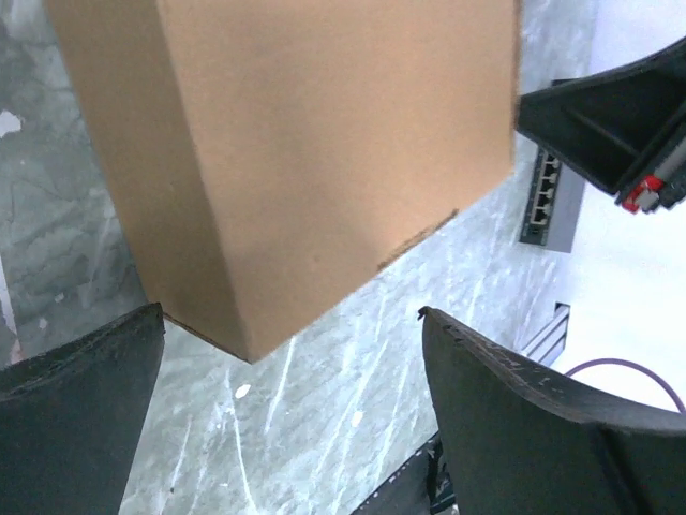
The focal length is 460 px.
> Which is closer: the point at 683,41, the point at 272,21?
point at 272,21
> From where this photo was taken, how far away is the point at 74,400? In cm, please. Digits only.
8.8
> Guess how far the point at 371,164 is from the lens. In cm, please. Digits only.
15.5
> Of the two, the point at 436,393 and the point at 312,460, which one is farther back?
point at 312,460
